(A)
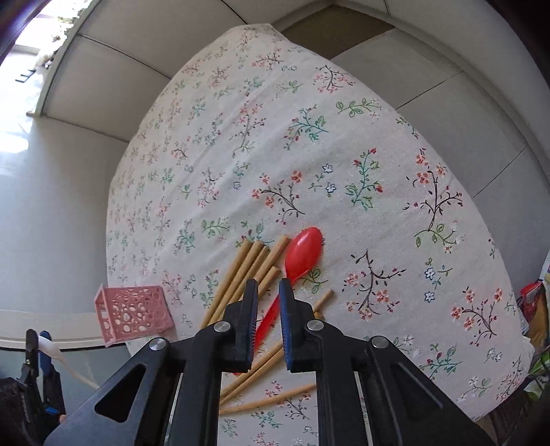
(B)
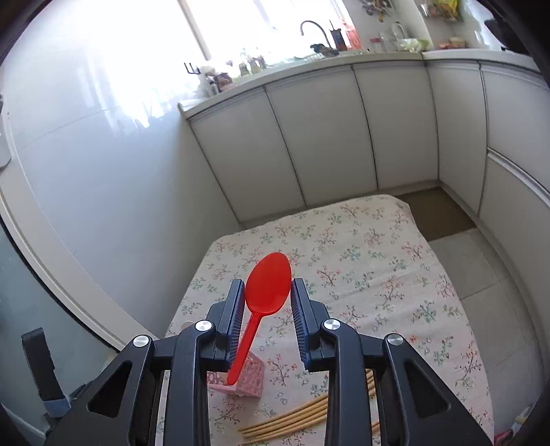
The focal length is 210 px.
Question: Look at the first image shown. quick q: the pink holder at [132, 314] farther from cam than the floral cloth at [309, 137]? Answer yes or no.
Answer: yes

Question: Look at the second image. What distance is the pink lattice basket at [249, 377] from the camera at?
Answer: ~25.7 cm

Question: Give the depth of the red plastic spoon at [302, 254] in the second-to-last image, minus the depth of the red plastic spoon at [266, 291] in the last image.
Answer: 4.6 cm

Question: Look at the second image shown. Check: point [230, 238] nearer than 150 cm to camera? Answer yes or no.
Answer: yes

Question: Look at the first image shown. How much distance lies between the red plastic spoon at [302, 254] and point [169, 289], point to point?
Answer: ~21.5 cm

